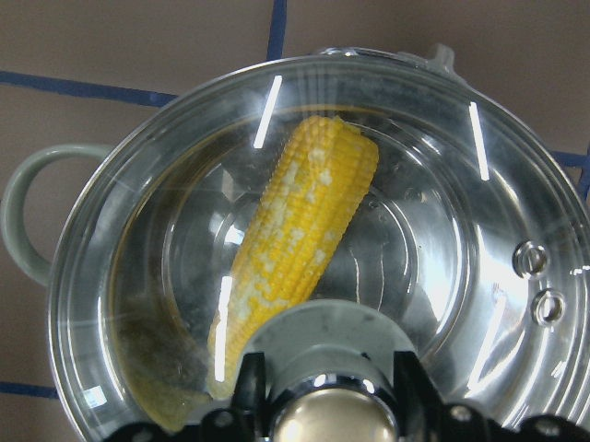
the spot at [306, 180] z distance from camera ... 215 millimeters
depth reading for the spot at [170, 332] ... 244 millimeters
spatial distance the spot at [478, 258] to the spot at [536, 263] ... 45 millimeters
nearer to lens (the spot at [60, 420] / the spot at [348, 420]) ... the spot at [348, 420]
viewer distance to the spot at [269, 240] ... 224 millimeters
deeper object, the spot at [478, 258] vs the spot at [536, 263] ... the spot at [478, 258]
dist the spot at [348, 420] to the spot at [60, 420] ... 323 millimeters
